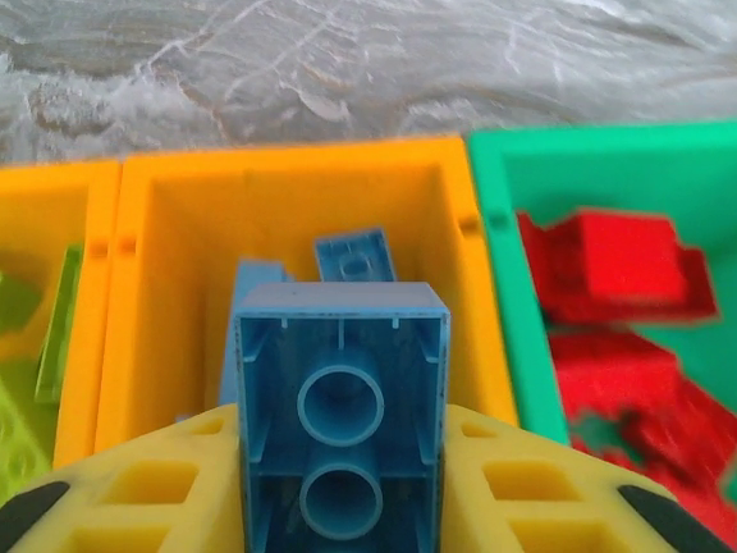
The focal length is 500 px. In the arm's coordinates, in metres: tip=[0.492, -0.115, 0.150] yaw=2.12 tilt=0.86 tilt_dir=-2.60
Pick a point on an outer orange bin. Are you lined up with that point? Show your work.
Outer orange bin: pixel (8, 201)
Where the gripper would land if it went straight down: (340, 435)
Error right in the image ≈ -0.118 m
Error up in the image ≈ 0.081 m
Image right, in the arm's axes = (cos(yaw), sin(yaw)) = (cos(2.12), sin(2.12)) = (-0.522, 0.853)
Image up, in the arm's axes = (-sin(yaw), cos(yaw)) = (-0.853, -0.522)
Move = error right × image right + error up × image up = -0.118 × (-0.522, 0.853) + 0.081 × (-0.853, -0.522) = (-0.007, -0.143) m
Goal = tip + move = (0.492, -0.115) + (-0.007, -0.143) = (0.485, -0.258) m
Length of the move = √((-0.007)² + (-0.143)²) = 0.143 m
Lined up (within 0.02 m)? 0.143 ≥ 0.02, so no
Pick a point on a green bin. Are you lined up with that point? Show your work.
Green bin: pixel (609, 156)
Where the gripper would land if it went straight down: (340, 435)
Error right in the image ≈ 0.095 m
Error up in the image ≈ 0.094 m
Image right, in the arm's axes = (cos(yaw), sin(yaw)) = (cos(2.12), sin(2.12)) = (-0.522, 0.853)
Image up, in the arm's axes = (-sin(yaw), cos(yaw)) = (-0.853, -0.522)
Move = error right × image right + error up × image up = 0.095 × (-0.522, 0.853) + 0.094 × (-0.853, -0.522) = (-0.130, 0.032) m
Goal = tip + move = (0.492, -0.115) + (-0.130, 0.032) = (0.362, -0.083) m
Length of the move = √((-0.130)² + 0.032²) = 0.134 m
Lined up (within 0.02 m)? 0.134 ≥ 0.02, so no
